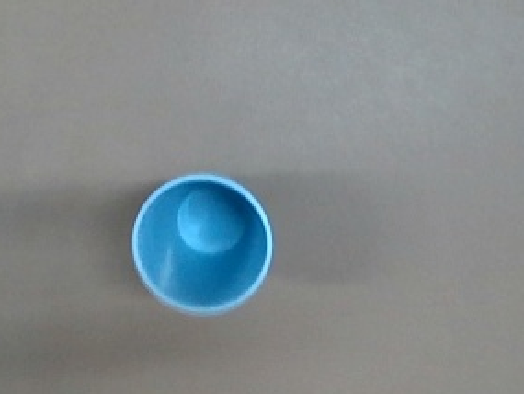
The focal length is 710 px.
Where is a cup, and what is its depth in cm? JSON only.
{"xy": [205, 243], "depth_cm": 49.0}
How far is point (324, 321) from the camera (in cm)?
50.4
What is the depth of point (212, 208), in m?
0.48
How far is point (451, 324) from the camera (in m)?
0.50
